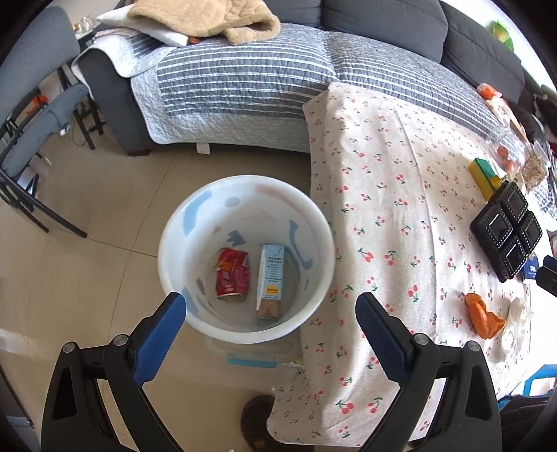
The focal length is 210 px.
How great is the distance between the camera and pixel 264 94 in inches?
15.88

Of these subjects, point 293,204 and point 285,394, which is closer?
point 293,204

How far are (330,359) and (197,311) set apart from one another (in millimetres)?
145

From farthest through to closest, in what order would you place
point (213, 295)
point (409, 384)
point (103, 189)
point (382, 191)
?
point (103, 189) > point (213, 295) > point (382, 191) > point (409, 384)

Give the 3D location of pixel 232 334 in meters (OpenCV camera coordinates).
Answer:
(-0.035, 0.088, 0.170)

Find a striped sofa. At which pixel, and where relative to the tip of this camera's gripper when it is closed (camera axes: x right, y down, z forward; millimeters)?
[243, 80], offset (-63, -375, 248)

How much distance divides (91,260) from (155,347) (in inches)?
26.96

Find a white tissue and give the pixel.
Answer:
[518, 313]

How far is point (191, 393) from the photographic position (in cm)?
36.5

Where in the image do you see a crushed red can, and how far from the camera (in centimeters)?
(233,273), 32.7 centimeters

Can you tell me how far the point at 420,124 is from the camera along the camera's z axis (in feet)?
0.962

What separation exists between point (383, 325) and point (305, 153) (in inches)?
25.43

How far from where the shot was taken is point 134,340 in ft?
0.205

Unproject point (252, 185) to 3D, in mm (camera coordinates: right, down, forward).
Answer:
(-24, -57, 246)

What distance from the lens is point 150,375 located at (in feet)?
0.198

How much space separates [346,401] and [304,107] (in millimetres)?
494

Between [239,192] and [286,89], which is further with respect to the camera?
[286,89]

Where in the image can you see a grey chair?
[31, 115]

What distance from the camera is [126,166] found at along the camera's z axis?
0.665 m

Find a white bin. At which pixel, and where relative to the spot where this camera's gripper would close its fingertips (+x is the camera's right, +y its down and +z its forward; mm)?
(180, 222), offset (-102, -48, 92)

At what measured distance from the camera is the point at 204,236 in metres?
0.280

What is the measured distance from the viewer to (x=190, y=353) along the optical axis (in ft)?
1.340

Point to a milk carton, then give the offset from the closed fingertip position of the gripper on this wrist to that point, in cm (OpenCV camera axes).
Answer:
(269, 281), offset (-0.4, 3.4, 18.2)
